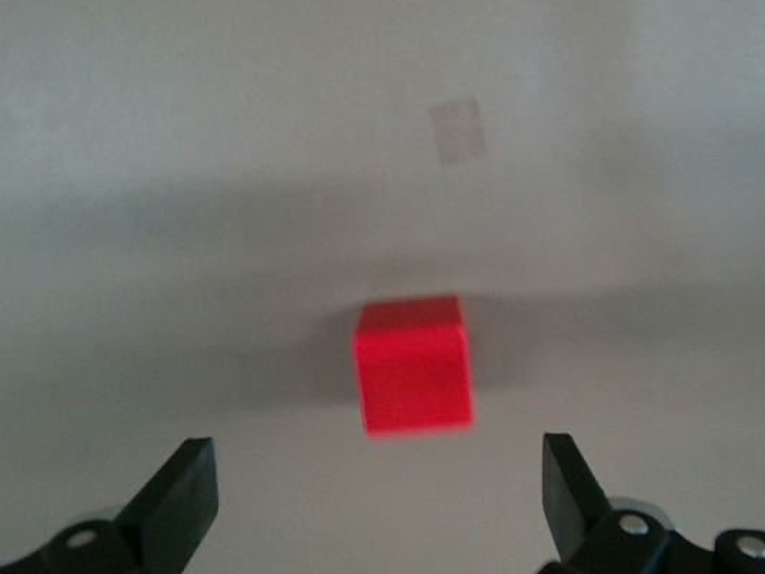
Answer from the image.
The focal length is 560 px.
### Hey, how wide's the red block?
5.0 cm.

